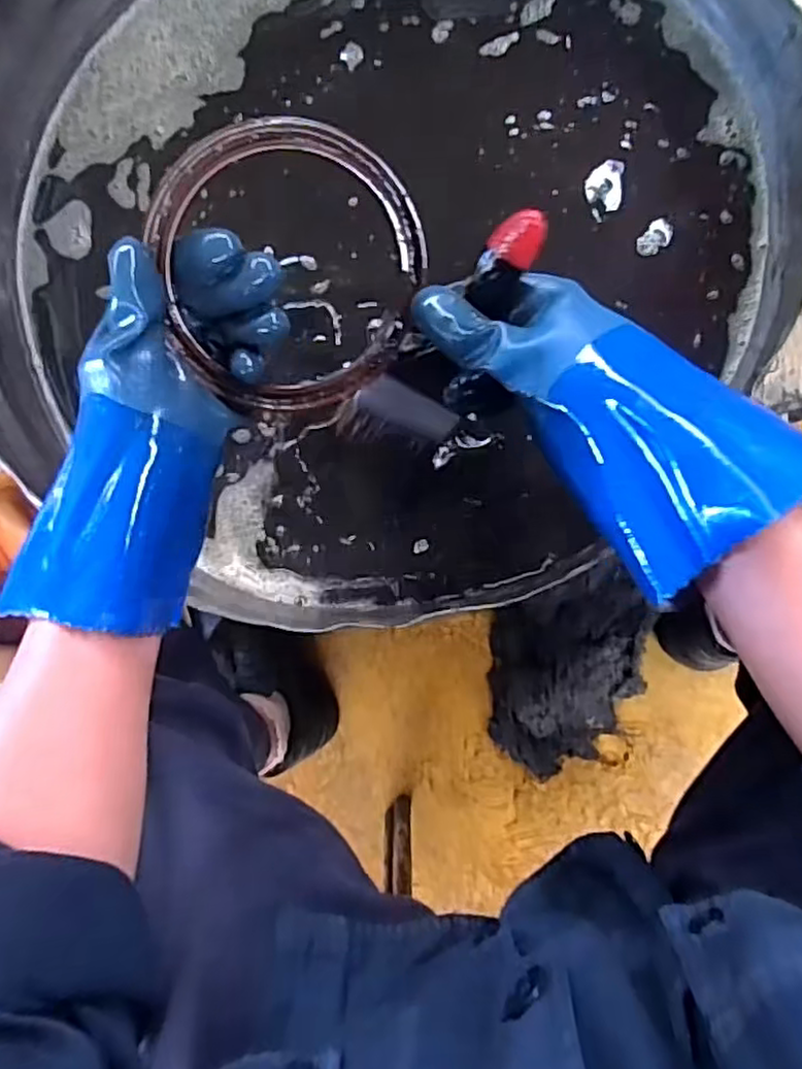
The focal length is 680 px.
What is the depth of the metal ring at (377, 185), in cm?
37.3
